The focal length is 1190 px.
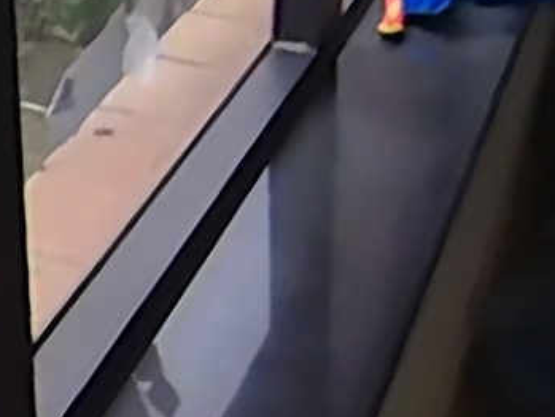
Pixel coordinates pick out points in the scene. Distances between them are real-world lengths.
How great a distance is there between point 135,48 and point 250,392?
0.793ft

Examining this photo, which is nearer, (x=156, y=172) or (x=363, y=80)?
(x=156, y=172)

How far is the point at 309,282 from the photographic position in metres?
0.823

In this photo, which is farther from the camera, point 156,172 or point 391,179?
point 391,179

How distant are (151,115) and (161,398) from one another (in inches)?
9.53

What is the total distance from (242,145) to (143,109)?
3.60 inches

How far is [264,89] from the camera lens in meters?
1.052

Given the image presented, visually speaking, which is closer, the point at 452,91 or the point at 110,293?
the point at 110,293

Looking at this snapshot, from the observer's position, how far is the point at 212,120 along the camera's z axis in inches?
39.42

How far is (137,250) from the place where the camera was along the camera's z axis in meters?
1.032

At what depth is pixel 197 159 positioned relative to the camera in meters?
1.004

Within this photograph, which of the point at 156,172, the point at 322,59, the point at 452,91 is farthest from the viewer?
the point at 452,91

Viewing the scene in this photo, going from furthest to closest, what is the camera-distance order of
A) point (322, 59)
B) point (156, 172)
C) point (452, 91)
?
point (452, 91)
point (322, 59)
point (156, 172)

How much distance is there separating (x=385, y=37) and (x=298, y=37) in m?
0.099

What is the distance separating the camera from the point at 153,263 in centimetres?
104.1

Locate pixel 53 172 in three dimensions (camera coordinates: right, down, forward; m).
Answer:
(-0.179, -0.029, 0.944)

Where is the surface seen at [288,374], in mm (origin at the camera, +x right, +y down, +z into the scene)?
(7, 105, 756)

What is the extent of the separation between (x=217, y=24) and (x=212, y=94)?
0.397 ft

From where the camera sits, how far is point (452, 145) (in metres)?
1.263

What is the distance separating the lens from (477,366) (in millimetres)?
2233

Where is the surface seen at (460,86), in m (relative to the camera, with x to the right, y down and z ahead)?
(0.178, -0.119, 1.194)

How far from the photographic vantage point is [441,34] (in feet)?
3.768

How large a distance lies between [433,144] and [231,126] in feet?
0.986
